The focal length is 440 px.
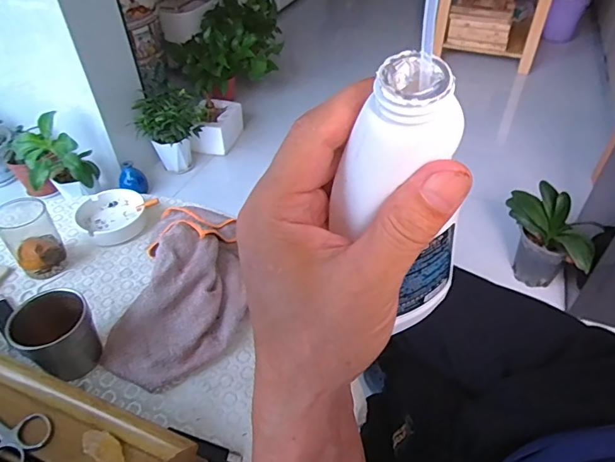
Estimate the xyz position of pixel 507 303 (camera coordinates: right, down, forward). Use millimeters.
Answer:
(249, 90, 550)

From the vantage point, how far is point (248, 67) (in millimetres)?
2028

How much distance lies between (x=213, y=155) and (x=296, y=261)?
1.77m

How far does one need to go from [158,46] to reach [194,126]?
1.578 ft

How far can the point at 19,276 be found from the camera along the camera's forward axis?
1.852ft

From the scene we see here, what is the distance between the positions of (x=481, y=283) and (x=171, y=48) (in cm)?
181.2

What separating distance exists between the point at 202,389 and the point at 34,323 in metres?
0.17

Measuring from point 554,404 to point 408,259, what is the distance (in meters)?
0.44

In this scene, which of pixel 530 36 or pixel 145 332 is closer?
pixel 145 332

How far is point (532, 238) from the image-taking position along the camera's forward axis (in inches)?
49.39

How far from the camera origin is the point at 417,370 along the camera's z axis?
1.867ft

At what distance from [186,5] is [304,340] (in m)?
2.51

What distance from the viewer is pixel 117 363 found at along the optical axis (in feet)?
1.45

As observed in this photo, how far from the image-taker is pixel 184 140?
172.4 centimetres

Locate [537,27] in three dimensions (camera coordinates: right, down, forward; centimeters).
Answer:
(113.6, -100.3, 218.5)

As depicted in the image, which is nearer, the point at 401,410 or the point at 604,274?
the point at 401,410

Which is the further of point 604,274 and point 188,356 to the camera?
point 604,274

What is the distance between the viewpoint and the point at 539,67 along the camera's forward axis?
7.876 ft

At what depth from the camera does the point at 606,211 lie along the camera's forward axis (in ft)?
4.28

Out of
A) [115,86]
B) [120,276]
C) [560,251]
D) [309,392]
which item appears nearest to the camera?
[309,392]

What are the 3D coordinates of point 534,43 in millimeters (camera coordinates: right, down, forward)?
(1159, -959, 2265)

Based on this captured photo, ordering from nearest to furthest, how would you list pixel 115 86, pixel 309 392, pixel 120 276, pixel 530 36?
pixel 309 392
pixel 120 276
pixel 115 86
pixel 530 36

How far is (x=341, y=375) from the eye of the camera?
17.9 cm
